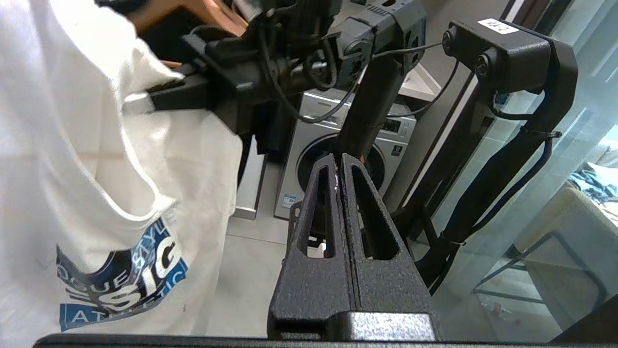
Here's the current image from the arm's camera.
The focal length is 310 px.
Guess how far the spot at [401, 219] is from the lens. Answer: Somewhere near 36 cm.
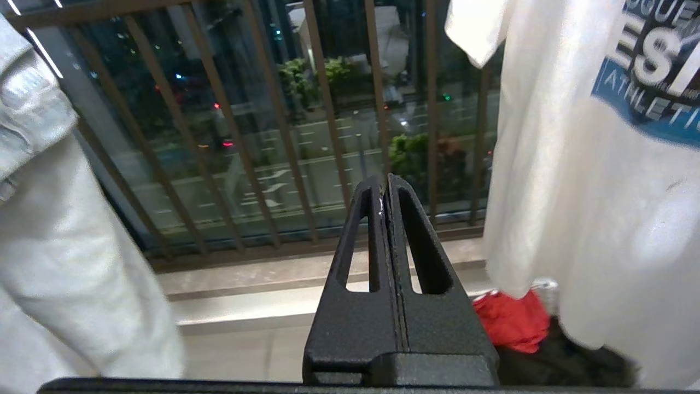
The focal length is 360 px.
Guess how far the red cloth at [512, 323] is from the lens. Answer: Somewhere near 77 cm.
